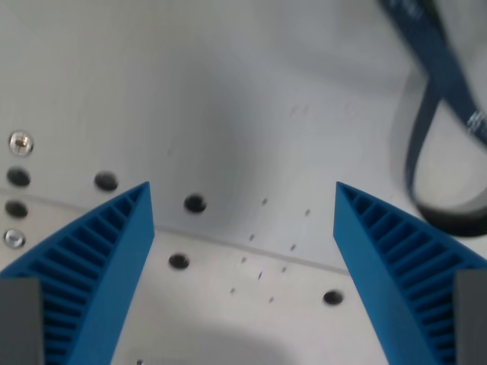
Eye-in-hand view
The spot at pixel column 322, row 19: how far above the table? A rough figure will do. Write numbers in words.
zero centimetres
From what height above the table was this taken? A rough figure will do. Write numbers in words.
thirty-two centimetres
